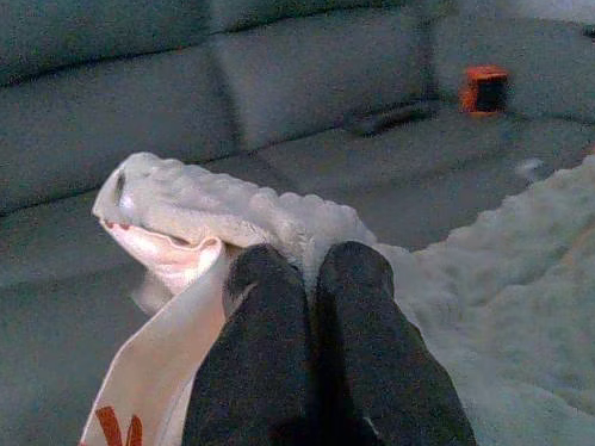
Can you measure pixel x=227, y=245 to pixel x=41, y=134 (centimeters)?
93.2
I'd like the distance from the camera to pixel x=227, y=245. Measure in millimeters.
114
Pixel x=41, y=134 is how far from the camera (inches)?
35.5
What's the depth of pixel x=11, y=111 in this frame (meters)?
0.891
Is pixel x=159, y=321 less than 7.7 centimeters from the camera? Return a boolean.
False
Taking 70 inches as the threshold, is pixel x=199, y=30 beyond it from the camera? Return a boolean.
False
